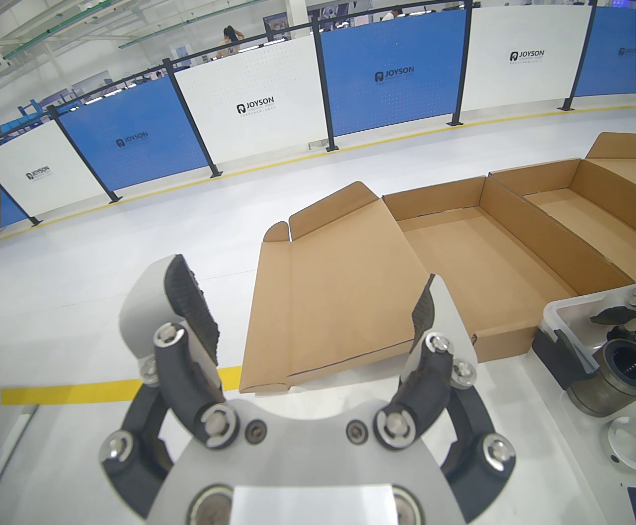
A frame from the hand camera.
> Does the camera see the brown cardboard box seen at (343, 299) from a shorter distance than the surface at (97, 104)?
Yes
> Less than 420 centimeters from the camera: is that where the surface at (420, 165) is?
Yes
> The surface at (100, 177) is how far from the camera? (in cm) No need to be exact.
Approximately 269 centimeters
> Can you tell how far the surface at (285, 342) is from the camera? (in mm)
Approximately 337 millimeters
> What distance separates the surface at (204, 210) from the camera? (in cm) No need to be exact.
Approximately 213 centimeters
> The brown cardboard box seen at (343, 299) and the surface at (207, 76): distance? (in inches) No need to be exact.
Approximately 111 inches
